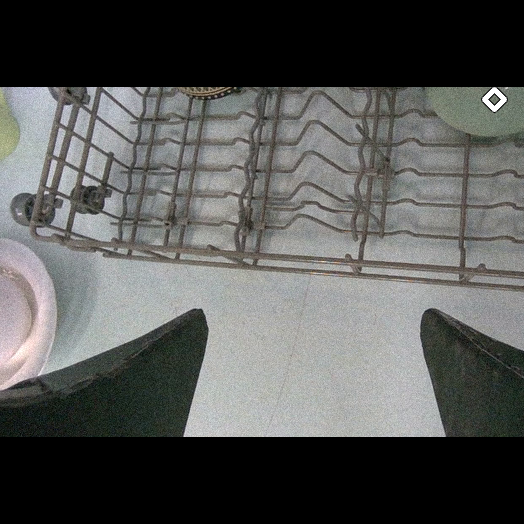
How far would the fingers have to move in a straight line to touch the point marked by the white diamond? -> ~281 mm
